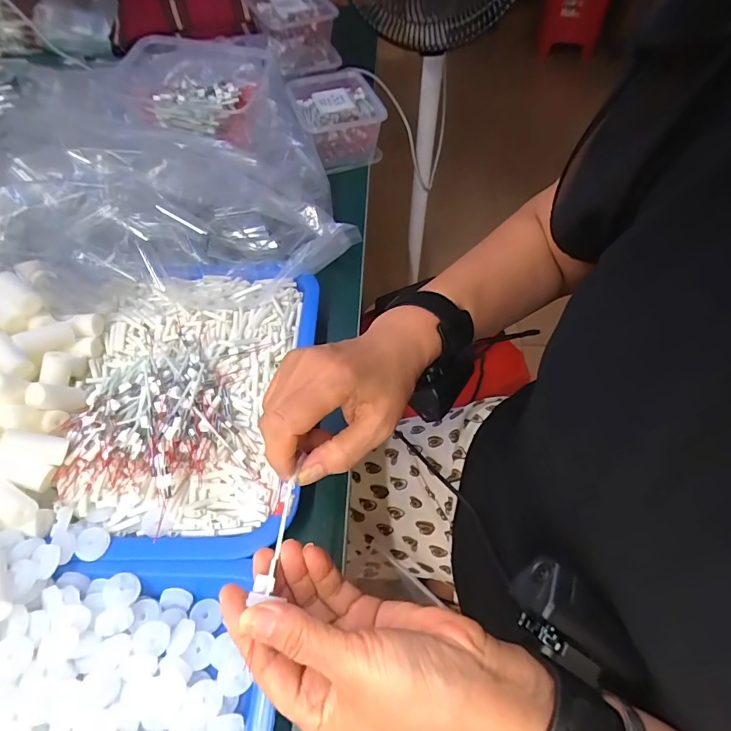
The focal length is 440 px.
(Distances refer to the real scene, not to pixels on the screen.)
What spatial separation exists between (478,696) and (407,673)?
0.03 metres

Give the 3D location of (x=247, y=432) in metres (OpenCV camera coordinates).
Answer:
(-0.099, 0.056, 0.371)

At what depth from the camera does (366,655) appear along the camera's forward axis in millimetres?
199

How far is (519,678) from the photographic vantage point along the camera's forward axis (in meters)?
0.21

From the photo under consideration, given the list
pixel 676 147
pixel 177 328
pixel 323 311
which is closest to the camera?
pixel 676 147

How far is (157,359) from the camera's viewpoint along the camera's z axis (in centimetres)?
40.1

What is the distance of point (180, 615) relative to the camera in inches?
11.61

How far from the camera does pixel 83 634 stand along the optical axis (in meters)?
0.28

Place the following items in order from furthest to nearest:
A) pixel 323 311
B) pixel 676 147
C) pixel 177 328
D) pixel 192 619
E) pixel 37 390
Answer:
pixel 323 311 > pixel 177 328 > pixel 37 390 > pixel 192 619 > pixel 676 147

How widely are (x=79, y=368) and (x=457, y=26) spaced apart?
71.4cm

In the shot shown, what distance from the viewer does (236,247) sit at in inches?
18.27

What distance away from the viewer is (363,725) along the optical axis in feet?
0.64

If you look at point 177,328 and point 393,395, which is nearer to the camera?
point 393,395

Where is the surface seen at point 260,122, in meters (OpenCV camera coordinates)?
(-0.124, -0.287, 0.520)

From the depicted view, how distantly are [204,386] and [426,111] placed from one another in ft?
2.49

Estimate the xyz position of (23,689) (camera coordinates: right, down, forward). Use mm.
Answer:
(-194, 184, 251)

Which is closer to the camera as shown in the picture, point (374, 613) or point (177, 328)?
point (374, 613)

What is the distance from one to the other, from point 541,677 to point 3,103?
100.9cm

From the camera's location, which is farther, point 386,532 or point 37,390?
point 386,532

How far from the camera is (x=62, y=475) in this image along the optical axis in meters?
0.33

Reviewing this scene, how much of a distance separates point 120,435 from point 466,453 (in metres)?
0.35

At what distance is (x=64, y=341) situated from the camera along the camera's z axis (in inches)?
15.22

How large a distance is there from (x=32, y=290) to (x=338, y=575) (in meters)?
0.33
